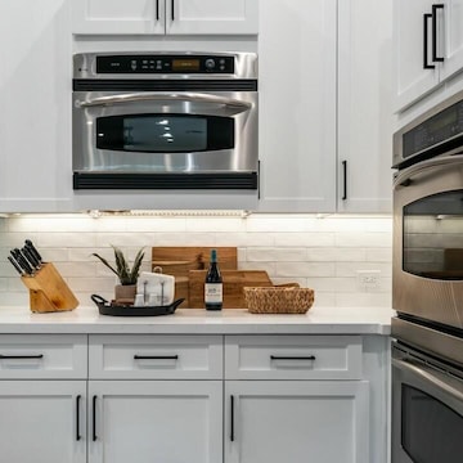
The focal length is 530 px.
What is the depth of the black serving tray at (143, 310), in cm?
213.7
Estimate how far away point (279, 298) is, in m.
2.195
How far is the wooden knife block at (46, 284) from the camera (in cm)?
224.4
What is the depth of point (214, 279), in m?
2.314
